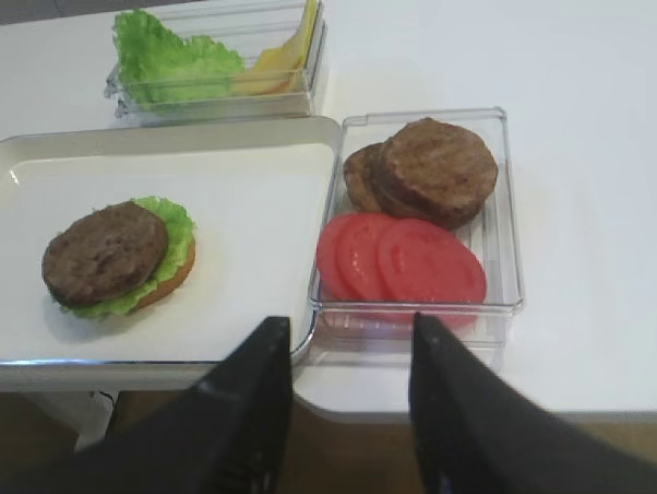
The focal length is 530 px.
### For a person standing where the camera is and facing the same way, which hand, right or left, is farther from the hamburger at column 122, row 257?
Right

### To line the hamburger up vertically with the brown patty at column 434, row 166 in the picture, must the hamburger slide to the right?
Yes

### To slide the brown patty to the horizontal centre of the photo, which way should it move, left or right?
Left

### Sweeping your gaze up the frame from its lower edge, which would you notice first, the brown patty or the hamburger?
The hamburger

